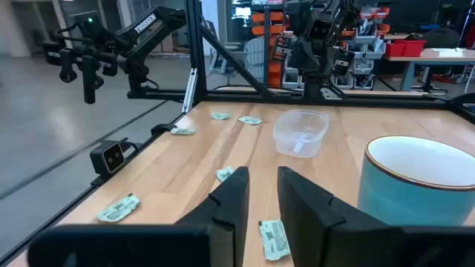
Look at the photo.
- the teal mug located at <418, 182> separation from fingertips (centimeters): 15.6
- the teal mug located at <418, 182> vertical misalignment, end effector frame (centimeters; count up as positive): -4.6
